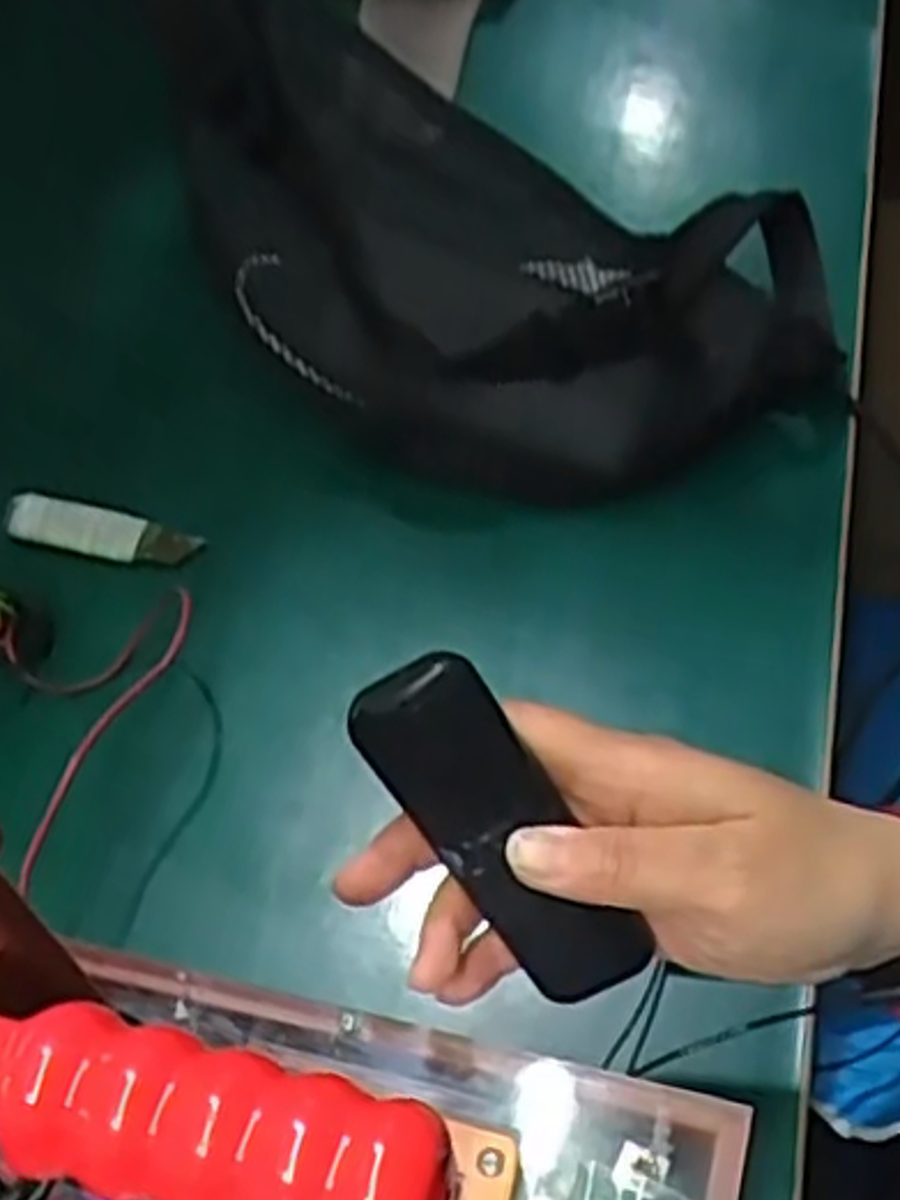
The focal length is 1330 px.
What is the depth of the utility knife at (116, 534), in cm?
59.6
